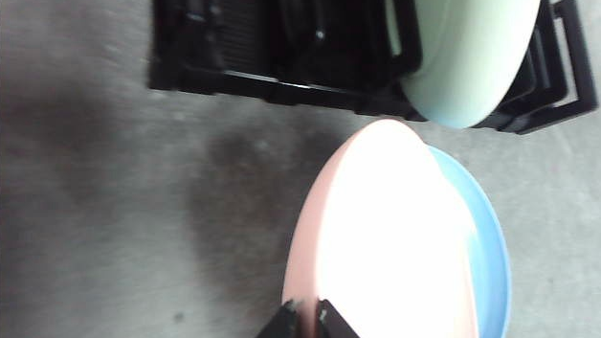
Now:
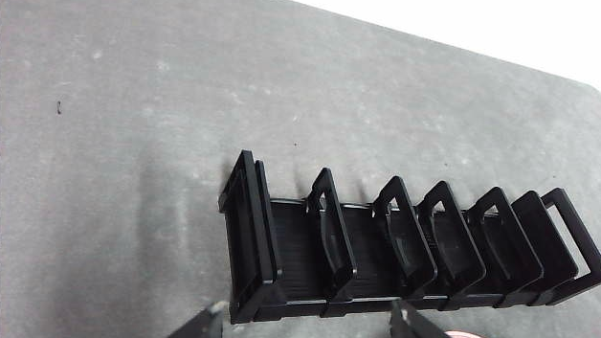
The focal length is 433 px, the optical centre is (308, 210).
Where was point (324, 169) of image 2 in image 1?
out of view
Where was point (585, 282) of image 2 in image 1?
[564, 112]
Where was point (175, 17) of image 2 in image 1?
out of view
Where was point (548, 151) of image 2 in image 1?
out of view
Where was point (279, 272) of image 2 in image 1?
[214, 10]
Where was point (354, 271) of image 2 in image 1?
[320, 35]
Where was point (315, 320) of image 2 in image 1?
[260, 104]
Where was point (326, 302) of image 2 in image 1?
[277, 81]
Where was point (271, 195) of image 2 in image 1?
out of view
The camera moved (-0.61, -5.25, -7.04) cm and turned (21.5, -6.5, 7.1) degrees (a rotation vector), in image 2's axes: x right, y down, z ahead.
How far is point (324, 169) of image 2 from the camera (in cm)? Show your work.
In image 1: out of view, so can't triangulate
Estimated depth: about 38.8 cm
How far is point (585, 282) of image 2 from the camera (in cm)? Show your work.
In image 1: (564, 112)
Lens distortion: small
Without the rotation = (564, 112) rotated by (-21.5, 6.5, -7.1) degrees = (622, 240)
Shift in y = 240 - 282 = -42 px
Pixels from centre = 240 - 210 = 30 px
Depth = (focal length * move down - pixels from centre * move ahead) / shift = (433 * (-5.25) - 30 * (-7.04)) / (-42) = (-2273.25 - (-211.2)) / (-42) = -2062.05 / (-42) = 49.1 cm
